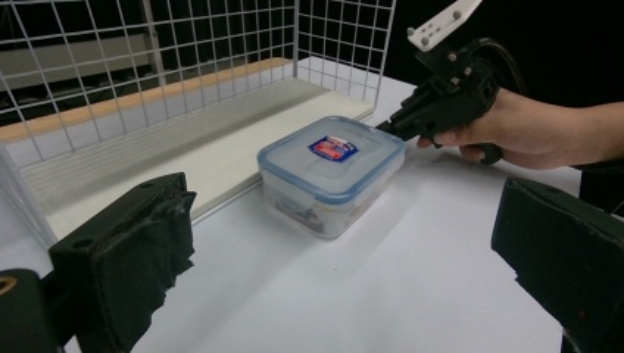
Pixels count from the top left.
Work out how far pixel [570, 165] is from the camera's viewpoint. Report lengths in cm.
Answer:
32.2 cm
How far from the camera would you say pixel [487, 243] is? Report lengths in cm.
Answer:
26.9 cm
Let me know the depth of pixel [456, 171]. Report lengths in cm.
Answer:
36.0 cm
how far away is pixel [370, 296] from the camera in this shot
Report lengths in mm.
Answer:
220 mm
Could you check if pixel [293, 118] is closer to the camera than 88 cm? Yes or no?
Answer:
Yes
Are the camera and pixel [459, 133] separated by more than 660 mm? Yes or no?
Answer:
No
